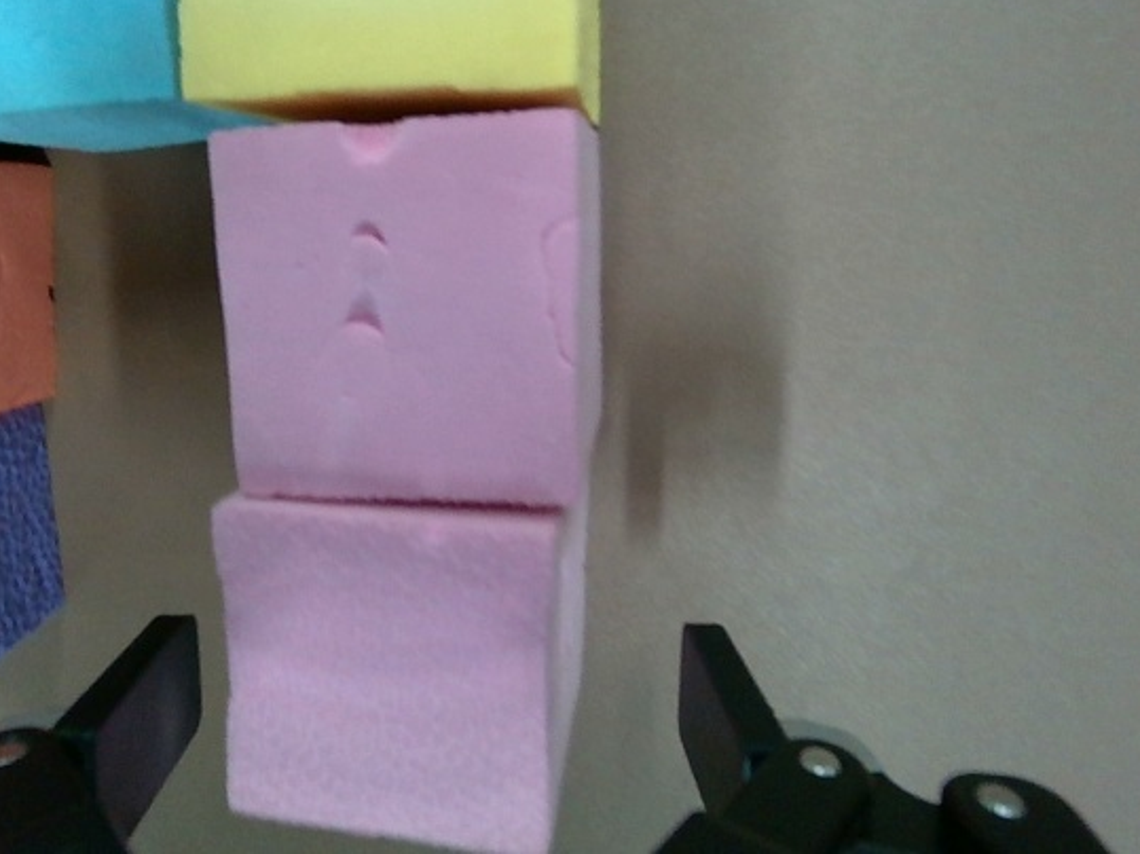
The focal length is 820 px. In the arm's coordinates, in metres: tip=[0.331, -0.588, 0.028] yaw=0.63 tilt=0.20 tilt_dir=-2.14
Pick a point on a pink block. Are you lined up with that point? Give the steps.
Pink block: at (396, 658)
Spot straight below the gripper: (441, 665)
Offset right in the image ≈ 0.000 m
Offset up in the image ≈ 0.017 m
Image right, in the arm's axes = (cos(yaw), sin(yaw)) = (cos(0.63), sin(0.63)) = (0.808, 0.589)
Image up, in the arm's axes = (-sin(yaw), cos(yaw)) = (-0.589, 0.808)
Move = offset right * image right + offset up * image up = 0.000 * (0.808, 0.589) + 0.017 * (-0.589, 0.808) = (-0.010, 0.014) m
Target = tip + move = (0.331, -0.588) + (-0.010, 0.014) = (0.321, -0.574) m
Distance to move = sqrt((-0.010)^2 + 0.014^2) = 0.017 m
Lined up (within 0.02 m)? 0.017 < 0.02, so yes
